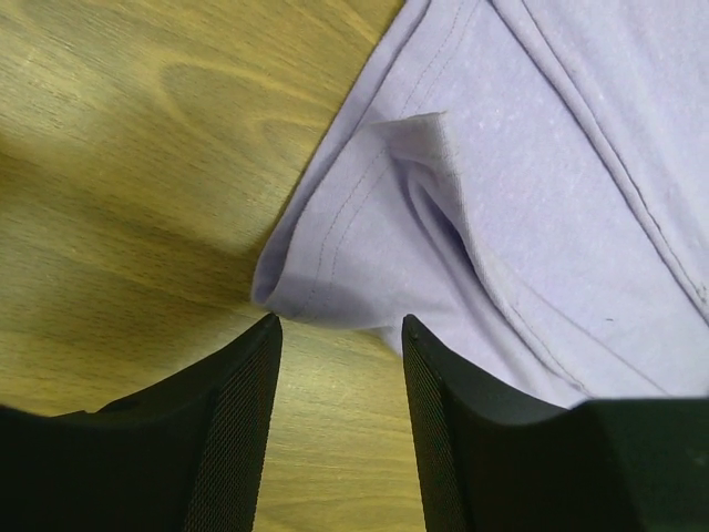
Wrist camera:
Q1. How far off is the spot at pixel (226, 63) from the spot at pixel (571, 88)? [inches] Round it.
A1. Estimated: 6 in.

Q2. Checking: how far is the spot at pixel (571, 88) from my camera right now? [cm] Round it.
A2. Maybe 21 cm.

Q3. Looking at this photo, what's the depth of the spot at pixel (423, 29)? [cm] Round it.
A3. Estimated at 16 cm.

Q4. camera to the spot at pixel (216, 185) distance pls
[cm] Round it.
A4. It's roughly 15 cm from the lens.

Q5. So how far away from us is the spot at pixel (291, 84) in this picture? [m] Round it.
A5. Around 0.15 m.

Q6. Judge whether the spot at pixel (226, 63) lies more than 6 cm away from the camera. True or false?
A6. true

